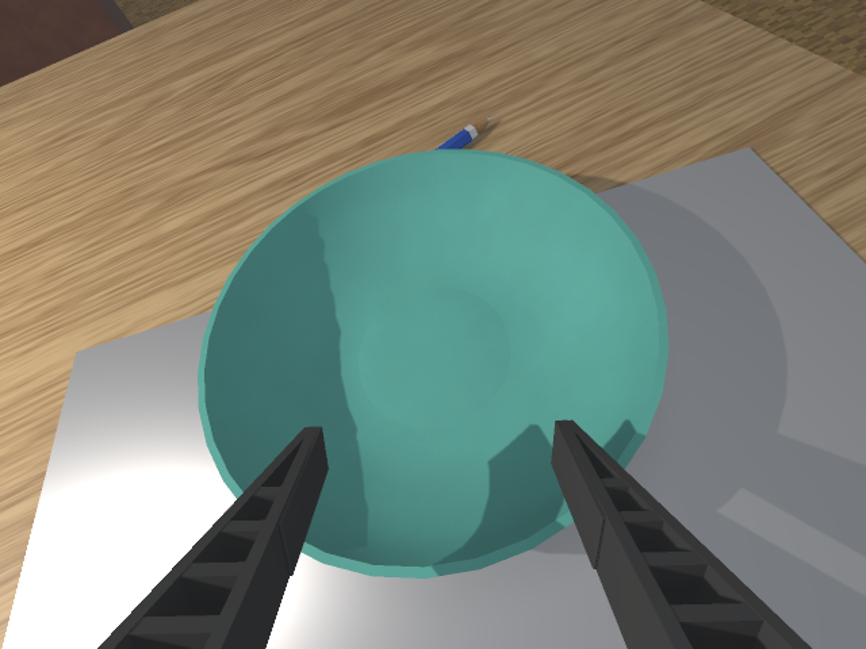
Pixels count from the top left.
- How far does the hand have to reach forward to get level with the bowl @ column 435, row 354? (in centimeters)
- Around 7.8 centimeters.
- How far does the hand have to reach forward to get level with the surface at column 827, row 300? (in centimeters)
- Around 7.0 centimeters.
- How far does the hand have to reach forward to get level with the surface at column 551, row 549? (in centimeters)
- Around 0.9 centimeters.
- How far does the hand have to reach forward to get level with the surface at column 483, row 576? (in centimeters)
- Around 0.5 centimeters.
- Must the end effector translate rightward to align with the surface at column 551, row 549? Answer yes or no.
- Yes.
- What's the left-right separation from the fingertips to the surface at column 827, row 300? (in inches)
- Right 7.1 inches.
